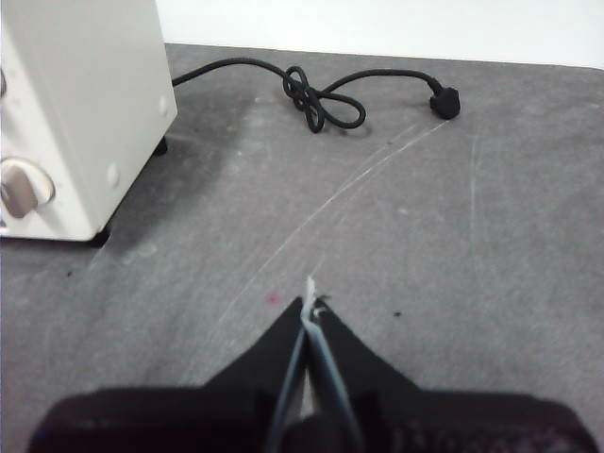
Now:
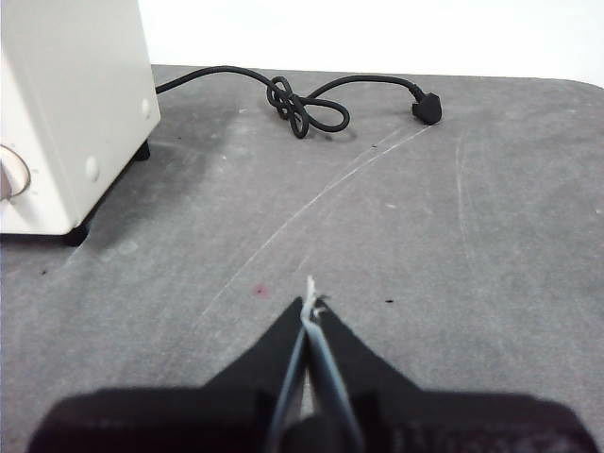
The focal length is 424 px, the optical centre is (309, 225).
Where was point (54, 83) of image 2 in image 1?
[76, 97]
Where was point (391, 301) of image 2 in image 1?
[399, 314]
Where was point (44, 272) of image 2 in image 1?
[70, 274]
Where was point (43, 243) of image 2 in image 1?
[67, 244]
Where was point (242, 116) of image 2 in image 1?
[257, 106]
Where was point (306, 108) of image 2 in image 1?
[321, 101]
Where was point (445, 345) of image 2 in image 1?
[449, 362]
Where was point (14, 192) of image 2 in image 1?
[40, 203]
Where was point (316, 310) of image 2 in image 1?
on the gripper
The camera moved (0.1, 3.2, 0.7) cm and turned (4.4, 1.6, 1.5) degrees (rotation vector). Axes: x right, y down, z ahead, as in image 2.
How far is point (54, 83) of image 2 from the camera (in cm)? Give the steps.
In image 1: (76, 97)
Lens distortion: small
With the camera's turn undone = (76, 97) rotated by (-4.4, -1.6, -1.5) degrees = (62, 136)
Disparity in y = 136 - 83 = 53 px
Pixels from centre = 136 - 225 = -89 px
Depth = (focal length × move down - pixels from centre × move ahead) / disparity = (424 × 3.2 - (-89) × 0.7) / 53 = (1356.8 - (-62.3)) / 53 = 1419.1 / 53 = 26.8 cm
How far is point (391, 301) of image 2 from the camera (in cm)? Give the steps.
In image 1: (399, 314)
Lens distortion: small
With the camera's turn undone = (399, 314) rotated by (-4.4, -1.6, -1.5) degrees = (391, 346)
Disparity in y = 346 - 301 = 45 px
Pixels from centre = 346 - 225 = 121 px
Depth = (focal length × move down - pixels from centre × move ahead) / disparity = (424 × 3.2 - 121 × 0.7) / 45 = (1356.8 - 84.7) / 45 = 1272.1 / 45 = 28.3 cm
